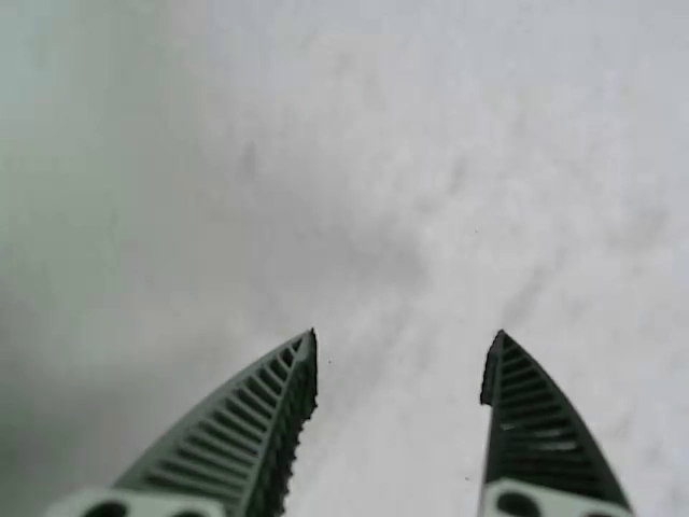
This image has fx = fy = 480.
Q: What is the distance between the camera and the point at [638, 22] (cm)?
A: 14.9
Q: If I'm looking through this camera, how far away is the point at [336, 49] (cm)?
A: 15.3
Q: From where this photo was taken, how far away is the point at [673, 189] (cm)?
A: 14.9
